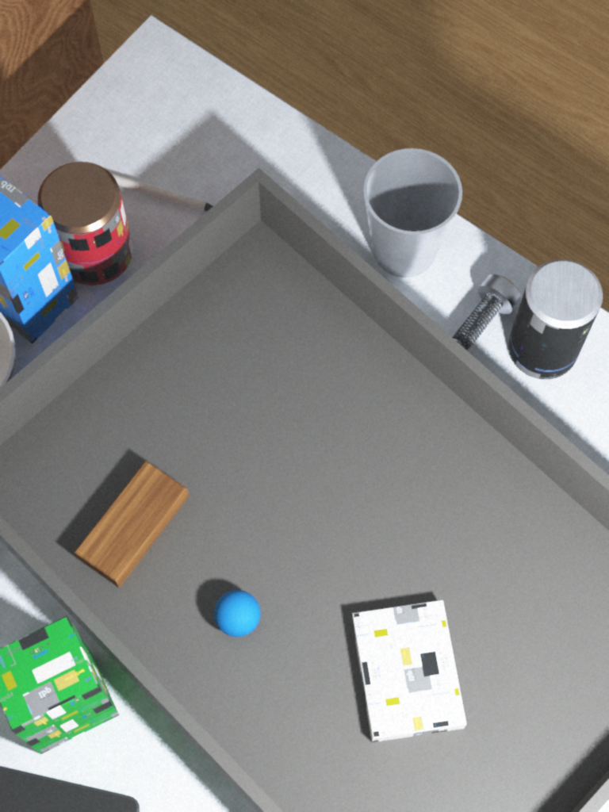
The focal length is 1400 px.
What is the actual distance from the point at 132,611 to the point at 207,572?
73mm

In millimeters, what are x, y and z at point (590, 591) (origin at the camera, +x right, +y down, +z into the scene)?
(250, 162, 1227)

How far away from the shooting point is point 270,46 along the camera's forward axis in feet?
7.191

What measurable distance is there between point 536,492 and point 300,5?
1215mm

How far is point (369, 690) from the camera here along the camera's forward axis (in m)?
1.172

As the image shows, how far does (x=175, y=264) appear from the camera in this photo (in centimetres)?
128.7

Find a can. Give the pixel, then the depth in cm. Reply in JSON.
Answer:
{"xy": [554, 319], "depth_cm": 119.3}

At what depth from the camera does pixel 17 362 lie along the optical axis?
4.299ft

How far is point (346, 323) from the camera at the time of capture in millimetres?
1323

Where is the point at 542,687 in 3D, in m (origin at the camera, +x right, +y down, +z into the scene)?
(0.203, 0.240, 1.196)

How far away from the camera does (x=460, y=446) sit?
1.277 m

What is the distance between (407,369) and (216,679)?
13.21 inches

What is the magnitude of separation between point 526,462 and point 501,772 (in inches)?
10.89

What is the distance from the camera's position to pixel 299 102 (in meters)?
2.153

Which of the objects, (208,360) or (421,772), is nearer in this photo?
(421,772)

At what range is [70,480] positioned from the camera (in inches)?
49.77

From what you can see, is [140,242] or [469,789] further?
[140,242]

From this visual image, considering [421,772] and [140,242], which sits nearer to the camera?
[421,772]

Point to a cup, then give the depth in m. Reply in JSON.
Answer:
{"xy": [410, 205], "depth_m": 1.339}
